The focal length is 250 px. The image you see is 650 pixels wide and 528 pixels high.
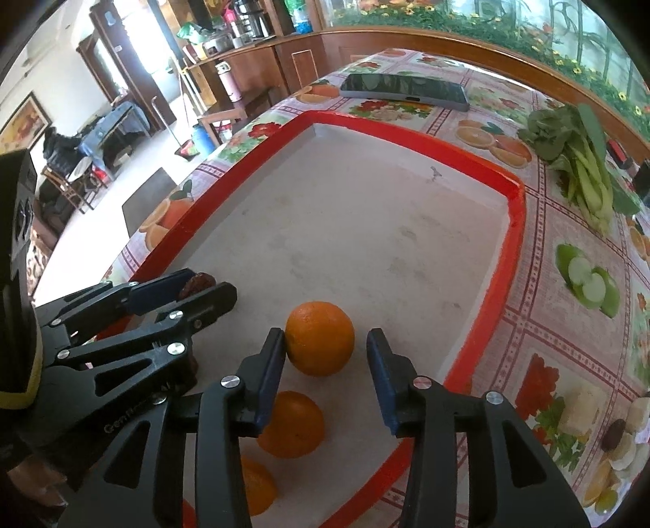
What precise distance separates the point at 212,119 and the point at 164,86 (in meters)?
3.195

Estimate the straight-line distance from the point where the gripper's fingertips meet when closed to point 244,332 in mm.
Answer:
50

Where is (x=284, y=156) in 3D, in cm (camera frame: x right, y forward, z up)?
(-3.5, 20.9, 10.4)

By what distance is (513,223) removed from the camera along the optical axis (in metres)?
0.122

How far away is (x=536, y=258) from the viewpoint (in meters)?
0.125

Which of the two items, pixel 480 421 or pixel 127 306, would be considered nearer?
pixel 480 421

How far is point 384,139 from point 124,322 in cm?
25.9

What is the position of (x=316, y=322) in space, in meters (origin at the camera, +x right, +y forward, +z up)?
(-0.003, 0.106, -0.022)

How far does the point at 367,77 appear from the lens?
264 millimetres

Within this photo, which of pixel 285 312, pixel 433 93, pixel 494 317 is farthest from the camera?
pixel 433 93

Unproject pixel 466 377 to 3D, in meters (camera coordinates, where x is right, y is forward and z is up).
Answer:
(0.060, 0.085, -0.045)

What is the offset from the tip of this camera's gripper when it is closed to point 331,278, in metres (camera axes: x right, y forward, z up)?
(0.004, 0.019, 0.032)

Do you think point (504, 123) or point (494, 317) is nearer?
point (494, 317)

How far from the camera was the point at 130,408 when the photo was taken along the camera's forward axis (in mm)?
52

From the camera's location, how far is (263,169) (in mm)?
200

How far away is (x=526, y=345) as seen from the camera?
0.105 meters

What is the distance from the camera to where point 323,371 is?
10.6 cm

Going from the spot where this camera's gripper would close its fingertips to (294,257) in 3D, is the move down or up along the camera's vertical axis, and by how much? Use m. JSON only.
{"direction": "up", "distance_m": 0.045}

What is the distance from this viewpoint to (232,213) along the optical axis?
192 mm

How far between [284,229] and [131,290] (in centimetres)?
11.4

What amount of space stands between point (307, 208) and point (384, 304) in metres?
0.090

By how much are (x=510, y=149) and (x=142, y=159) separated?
10.746ft

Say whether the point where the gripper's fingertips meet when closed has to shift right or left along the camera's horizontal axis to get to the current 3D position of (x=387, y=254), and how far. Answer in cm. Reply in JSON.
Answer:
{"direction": "right", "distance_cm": 3.8}

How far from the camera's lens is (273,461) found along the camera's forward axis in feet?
0.341

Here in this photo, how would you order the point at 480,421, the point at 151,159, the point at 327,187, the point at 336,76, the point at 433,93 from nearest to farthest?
the point at 480,421, the point at 327,187, the point at 433,93, the point at 336,76, the point at 151,159

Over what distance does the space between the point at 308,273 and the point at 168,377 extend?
0.334ft
